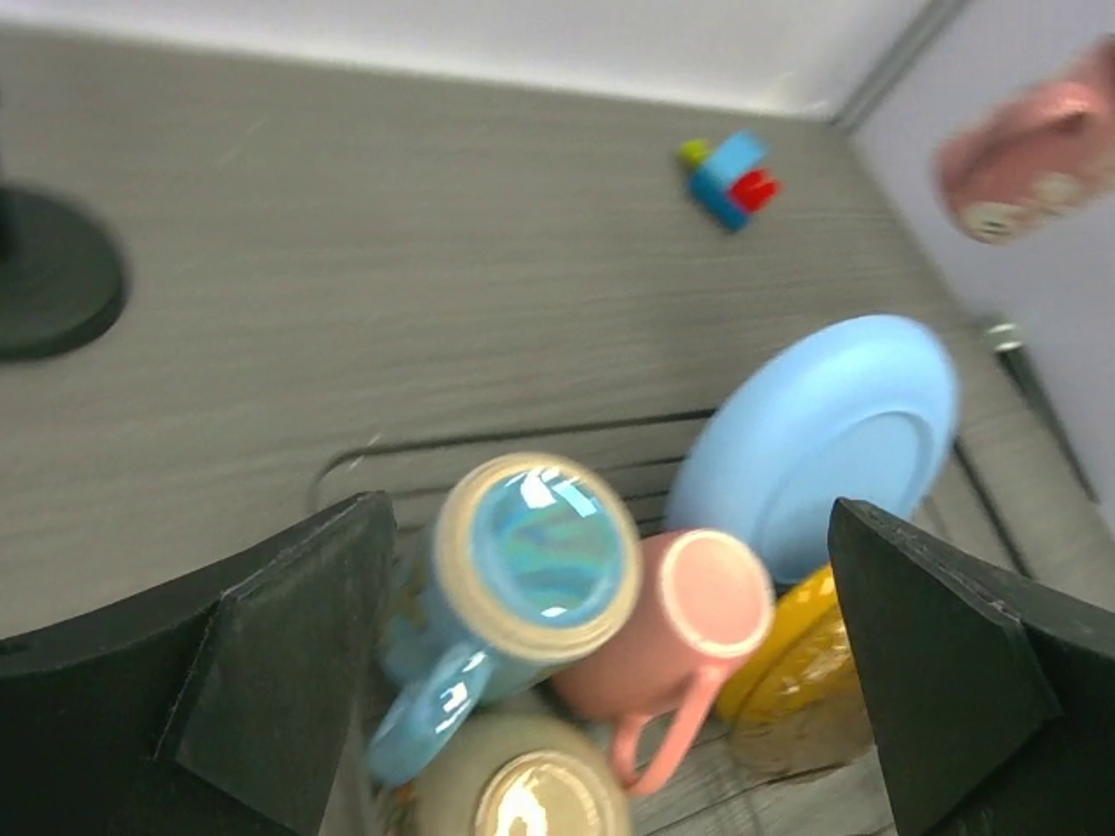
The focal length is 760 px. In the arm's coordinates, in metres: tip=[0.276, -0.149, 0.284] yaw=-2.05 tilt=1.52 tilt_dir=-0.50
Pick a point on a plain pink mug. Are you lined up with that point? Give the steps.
Plain pink mug: at (696, 627)
Where the gripper would land, going straight down: (419, 712)
Offset right in the picture ≈ 0.106 m
Offset up in the picture ≈ 0.044 m
Picture right, in the arm's axes = (cos(yaw), sin(yaw)) = (cos(-2.05), sin(-2.05)) = (-0.461, -0.887)
Picture up, in the arm's axes = (-sin(yaw), cos(yaw)) = (0.887, -0.461)
Move = offset right · picture right + offset up · picture up = 0.106 · (-0.461, -0.887) + 0.044 · (0.887, -0.461) = (-0.010, -0.114) m
Target = tip + move = (0.276, -0.149) + (-0.010, -0.114) = (0.266, -0.263) m
Length of the move = √((-0.010)² + (-0.114)²) = 0.114 m
Lined up (within 0.02 m)? 0.114 ≥ 0.02, so no
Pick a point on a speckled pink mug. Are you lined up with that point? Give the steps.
Speckled pink mug: at (1054, 148)
Where the gripper would land, going straight down: (419, 712)
Offset right in the picture ≈ 0.299 m
Offset up in the picture ≈ 0.330 m
Picture right, in the arm's axes = (cos(yaw), sin(yaw)) = (cos(-2.05), sin(-2.05)) = (-0.461, -0.887)
Picture up, in the arm's axes = (-sin(yaw), cos(yaw)) = (0.887, -0.461)
Move = offset right · picture right + offset up · picture up = 0.299 · (-0.461, -0.887) + 0.330 · (0.887, -0.461) = (0.155, -0.417) m
Target = tip + move = (0.276, -0.149) + (0.155, -0.417) = (0.431, -0.566) m
Length of the move = √(0.155² + (-0.417)²) = 0.445 m
Lined up (within 0.02 m)? 0.445 ≥ 0.02, so no
